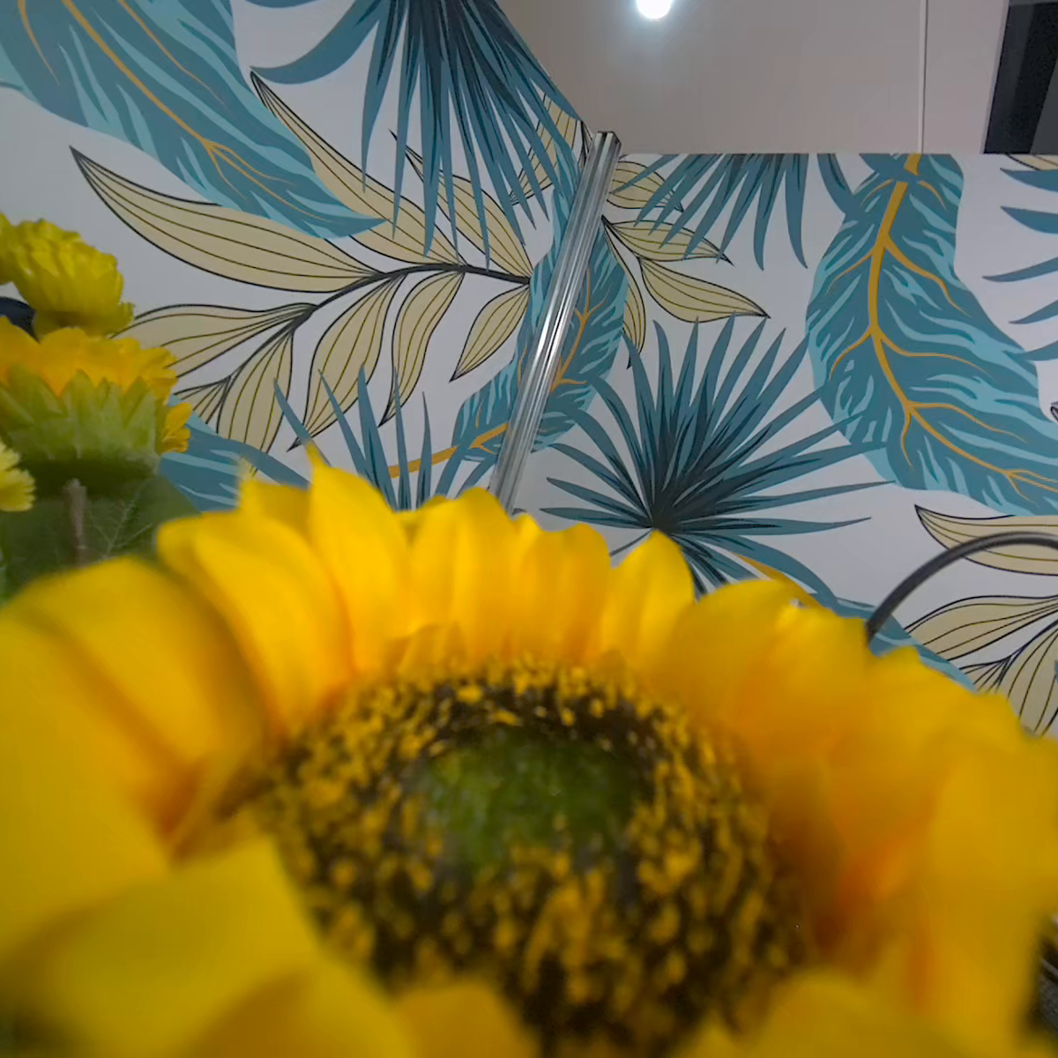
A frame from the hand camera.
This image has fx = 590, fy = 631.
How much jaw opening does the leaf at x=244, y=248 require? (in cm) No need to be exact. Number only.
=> 6
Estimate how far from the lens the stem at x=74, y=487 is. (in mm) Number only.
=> 223
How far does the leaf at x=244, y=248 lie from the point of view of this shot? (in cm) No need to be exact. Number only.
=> 55
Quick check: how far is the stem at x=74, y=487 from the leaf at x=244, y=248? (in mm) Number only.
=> 410
